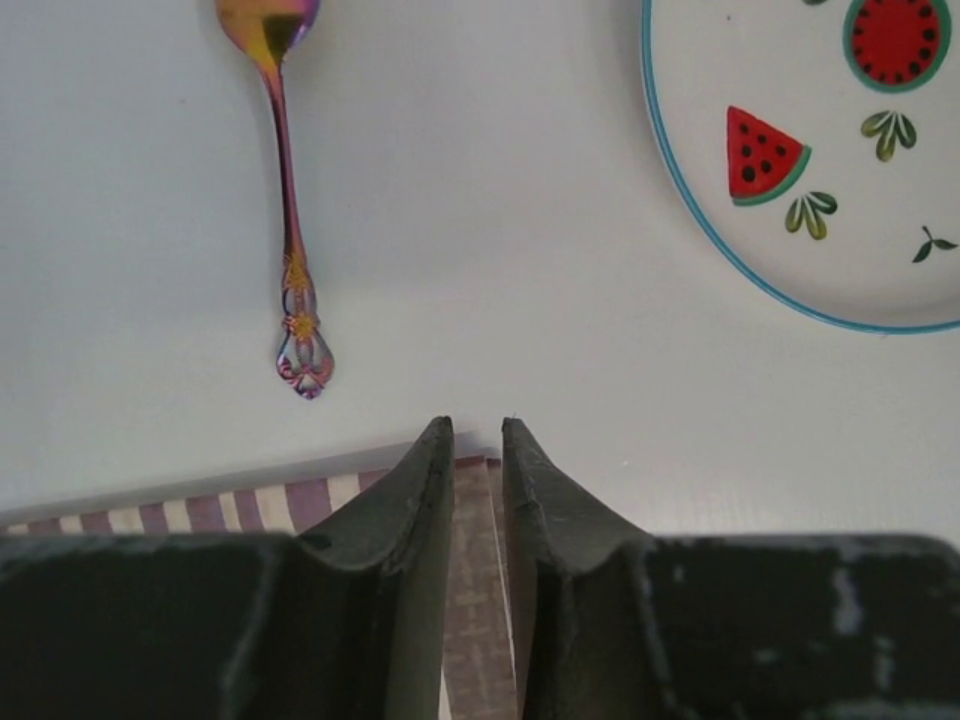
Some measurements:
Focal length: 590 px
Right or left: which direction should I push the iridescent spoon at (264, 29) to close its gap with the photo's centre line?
right

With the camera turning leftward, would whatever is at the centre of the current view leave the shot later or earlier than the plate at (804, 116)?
later

